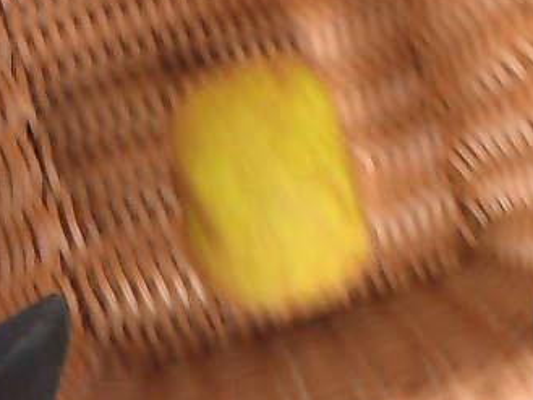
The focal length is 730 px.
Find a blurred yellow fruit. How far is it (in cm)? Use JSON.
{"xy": [269, 187], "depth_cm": 19.1}
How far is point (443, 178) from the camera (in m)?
0.248
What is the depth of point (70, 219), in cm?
23.3
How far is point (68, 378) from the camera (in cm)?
20.8
